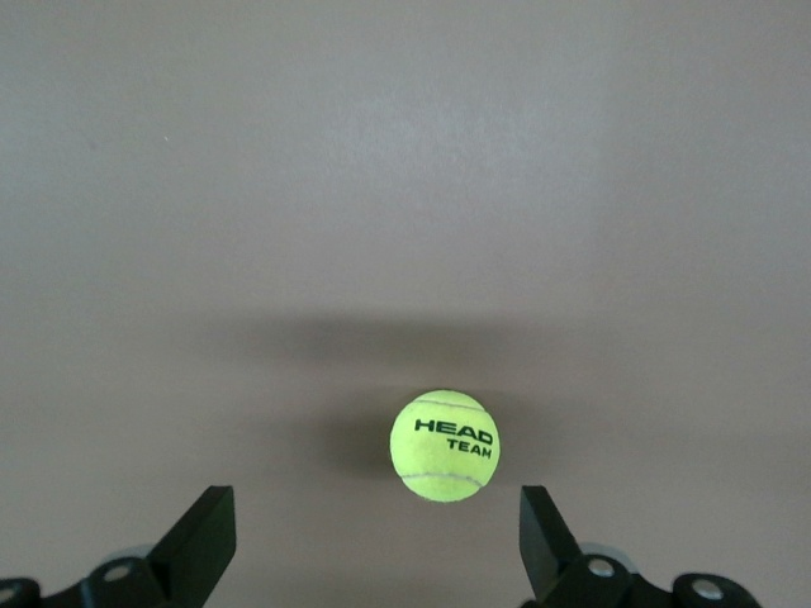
- Which direction, left or right, aligns the end effector with the ball near <444, 445>?
- It's right for the ball near <444, 445>.
- How far does the TCP still need to travel forward to reach the level of the ball near <444, 445>?
- About 10.8 centimetres.
